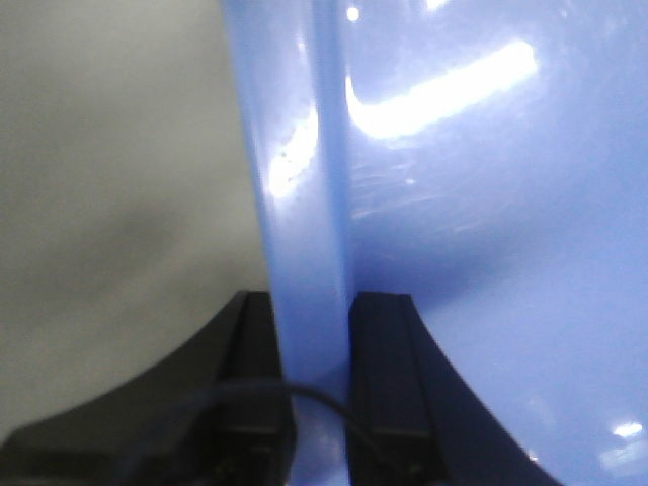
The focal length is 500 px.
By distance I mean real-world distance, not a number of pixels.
What is the direct line distance between the spot at pixel (611, 410) and the spot at pixel (398, 189)? 10.1 centimetres.
Estimate the real-world distance between the spot at pixel (569, 454) and the spot at pixel (477, 444). 12.5 centimetres.
Tell me: the spot at pixel (477, 444) or the spot at pixel (398, 189), which is nearer the camera? The spot at pixel (477, 444).
Compare the spot at pixel (569, 454) with the spot at pixel (336, 218): which one is closer to the camera? The spot at pixel (336, 218).
What's the distance from my viewpoint to the spot at pixel (588, 455)? 16.5 centimetres.
Report the point-to-point distance between the spot at pixel (336, 218) and the spot at pixel (588, 455). 13.6 centimetres.
The spot at pixel (611, 410) further away than the spot at pixel (622, 123)? Yes.
